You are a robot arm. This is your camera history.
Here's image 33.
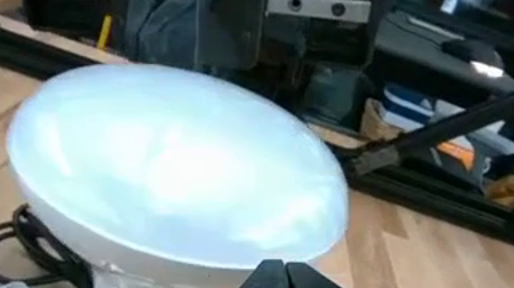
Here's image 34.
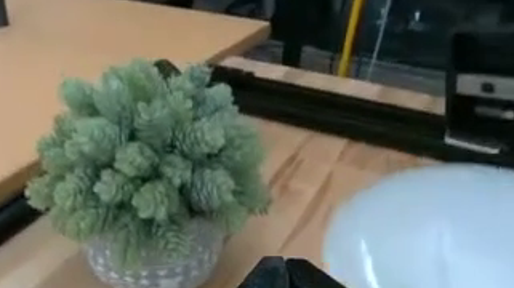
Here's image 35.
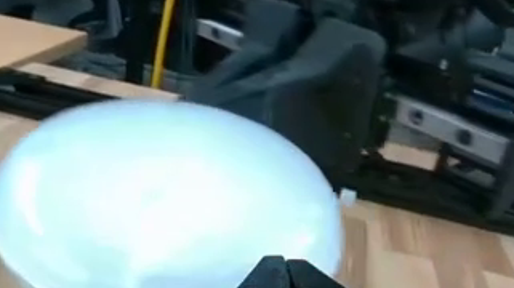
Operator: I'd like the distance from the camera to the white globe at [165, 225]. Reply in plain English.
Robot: 130mm.
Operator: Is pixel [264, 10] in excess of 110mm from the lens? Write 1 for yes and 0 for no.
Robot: 1
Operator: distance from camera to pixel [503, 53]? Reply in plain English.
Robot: Its depth is about 793mm.
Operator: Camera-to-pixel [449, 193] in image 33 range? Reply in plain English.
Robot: 642mm from the camera.
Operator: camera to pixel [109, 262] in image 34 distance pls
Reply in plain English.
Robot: Estimated at 297mm.
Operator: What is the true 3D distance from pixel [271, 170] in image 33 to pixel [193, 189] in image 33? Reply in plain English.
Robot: Straight line: 24mm.
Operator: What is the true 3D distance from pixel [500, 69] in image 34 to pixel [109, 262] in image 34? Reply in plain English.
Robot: approx 229mm
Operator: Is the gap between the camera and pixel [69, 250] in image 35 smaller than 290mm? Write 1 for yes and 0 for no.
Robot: 1
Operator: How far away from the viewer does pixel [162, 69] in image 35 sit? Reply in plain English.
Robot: 888mm, roughly.
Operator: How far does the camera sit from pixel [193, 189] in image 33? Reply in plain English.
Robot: 128mm or so.
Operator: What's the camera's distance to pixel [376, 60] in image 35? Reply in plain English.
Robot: That's 200mm.
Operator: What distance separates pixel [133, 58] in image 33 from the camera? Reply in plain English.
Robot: 193mm.
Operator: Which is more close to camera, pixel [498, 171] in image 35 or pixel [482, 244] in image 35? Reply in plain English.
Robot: Going with pixel [498, 171] in image 35.
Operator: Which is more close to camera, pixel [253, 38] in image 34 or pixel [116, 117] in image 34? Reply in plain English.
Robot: Closer: pixel [116, 117] in image 34
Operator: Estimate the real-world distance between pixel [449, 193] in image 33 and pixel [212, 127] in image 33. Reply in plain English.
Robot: approx 558mm
